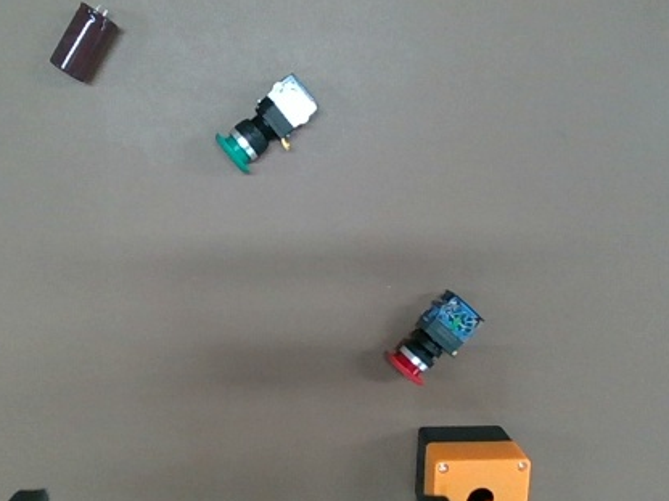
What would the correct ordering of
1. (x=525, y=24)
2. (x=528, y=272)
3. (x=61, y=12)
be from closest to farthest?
(x=61, y=12) → (x=525, y=24) → (x=528, y=272)

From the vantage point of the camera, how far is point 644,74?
1.719 ft

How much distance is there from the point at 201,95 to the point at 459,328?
0.918 ft

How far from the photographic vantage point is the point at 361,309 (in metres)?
0.535

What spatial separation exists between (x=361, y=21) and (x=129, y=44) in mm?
182

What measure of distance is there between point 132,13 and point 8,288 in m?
0.248

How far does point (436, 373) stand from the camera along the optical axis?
0.551 meters

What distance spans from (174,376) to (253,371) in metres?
0.069

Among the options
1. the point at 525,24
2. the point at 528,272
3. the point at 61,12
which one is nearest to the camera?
the point at 61,12

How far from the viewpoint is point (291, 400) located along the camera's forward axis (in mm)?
543

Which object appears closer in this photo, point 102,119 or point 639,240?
point 102,119

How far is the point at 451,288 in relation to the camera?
53.9 centimetres

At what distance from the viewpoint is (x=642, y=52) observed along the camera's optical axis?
0.521 metres

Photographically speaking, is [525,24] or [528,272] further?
[528,272]

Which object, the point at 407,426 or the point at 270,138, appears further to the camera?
the point at 407,426

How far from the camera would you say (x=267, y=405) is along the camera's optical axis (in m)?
0.542

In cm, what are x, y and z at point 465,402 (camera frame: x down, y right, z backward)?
(13.5, 11.5, -55.7)

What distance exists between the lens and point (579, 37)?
514 mm

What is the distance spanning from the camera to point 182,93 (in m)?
0.493

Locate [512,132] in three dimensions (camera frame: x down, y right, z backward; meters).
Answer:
(-0.095, 0.142, -0.522)

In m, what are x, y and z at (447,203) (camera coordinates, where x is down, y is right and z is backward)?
(-0.039, 0.092, -0.527)

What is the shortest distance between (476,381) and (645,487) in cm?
19.5

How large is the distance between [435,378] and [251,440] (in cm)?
17.2
